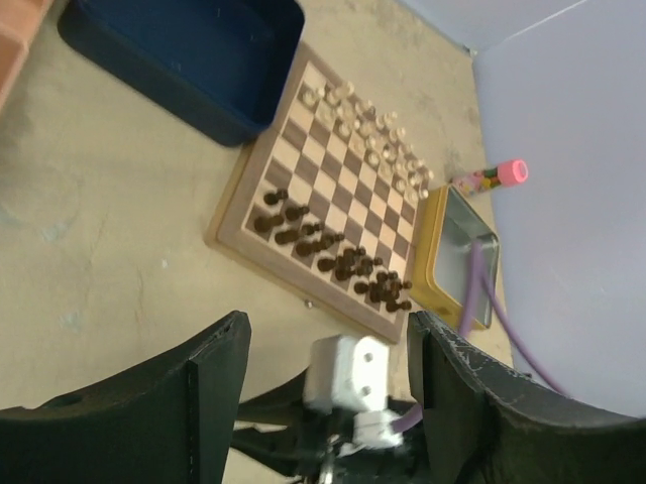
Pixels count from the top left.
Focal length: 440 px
Measure the spot at pixel <172, 436> to the spot at pixel <71, 399>, straight line. Give it in cm.

1.9 centimetres.

Measure the spot at pixel <449, 120> to the spot at pixel <350, 459>, straight line. Give it in cm.

69.7 centimetres.

Measure the spot at pixel <526, 394> to the spot at pixel <580, 270>, straight line. Give it in cm.

86.6 centimetres.

